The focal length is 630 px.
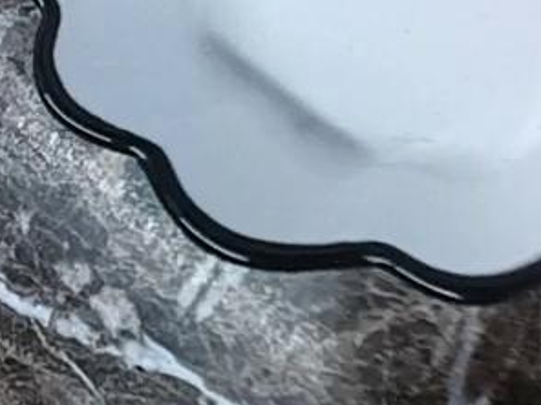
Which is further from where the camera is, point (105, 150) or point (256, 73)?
point (105, 150)

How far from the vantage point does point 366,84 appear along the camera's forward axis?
116mm

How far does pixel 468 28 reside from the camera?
110mm

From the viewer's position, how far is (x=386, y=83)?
0.12 m

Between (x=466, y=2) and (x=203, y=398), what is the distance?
0.10 meters

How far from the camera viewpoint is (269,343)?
13.6 centimetres

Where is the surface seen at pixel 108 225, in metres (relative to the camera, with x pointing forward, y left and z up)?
(0.145, 0.038, -0.005)

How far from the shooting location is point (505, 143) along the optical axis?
10.8 cm

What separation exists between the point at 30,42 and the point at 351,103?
0.278 ft

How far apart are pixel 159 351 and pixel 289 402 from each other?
1.30 inches

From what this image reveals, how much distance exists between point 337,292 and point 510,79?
56 mm

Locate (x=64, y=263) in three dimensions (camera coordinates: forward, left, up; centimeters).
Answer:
(14.9, 5.1, -1.5)

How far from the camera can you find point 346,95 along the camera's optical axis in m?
0.12

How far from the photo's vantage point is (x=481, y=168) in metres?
0.11

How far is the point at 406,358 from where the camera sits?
12.7 cm

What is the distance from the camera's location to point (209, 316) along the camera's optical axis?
0.457 ft

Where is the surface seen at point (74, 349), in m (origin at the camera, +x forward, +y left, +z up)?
(0.151, 0.050, -0.037)

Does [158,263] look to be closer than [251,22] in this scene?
No

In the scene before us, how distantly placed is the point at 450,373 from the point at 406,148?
0.160ft
